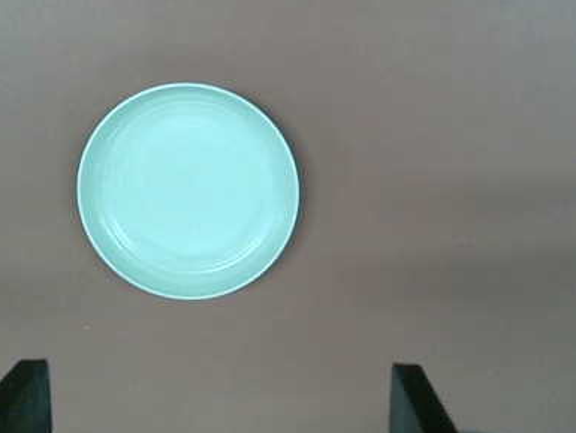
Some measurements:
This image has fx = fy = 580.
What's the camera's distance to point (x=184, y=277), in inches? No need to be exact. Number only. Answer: 22
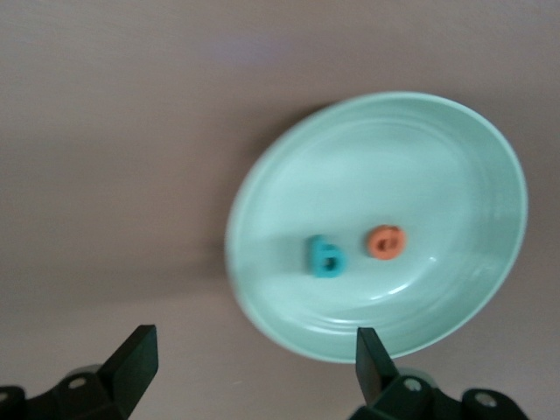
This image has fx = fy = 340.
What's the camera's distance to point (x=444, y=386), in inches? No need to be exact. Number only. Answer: 12
